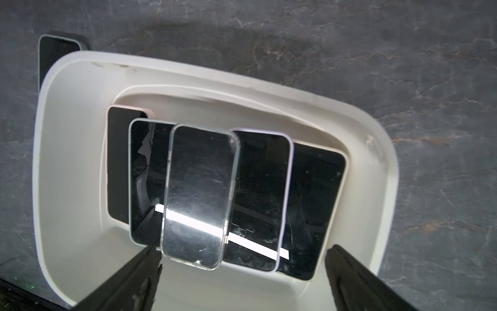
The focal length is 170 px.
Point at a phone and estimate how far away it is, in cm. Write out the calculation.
Location: (121, 114)
Opposite edges: (107, 209), (132, 106)
Apparent size = √((132 - 107)² + (209 - 106)²) = 106 px
True size ≈ 14.4 cm
Distance = focal length × true size / apparent size = 170 × 14.4 / 106 = 23.1 cm
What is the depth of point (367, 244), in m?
0.161
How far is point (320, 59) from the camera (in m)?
0.210
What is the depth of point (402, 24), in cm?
19.4
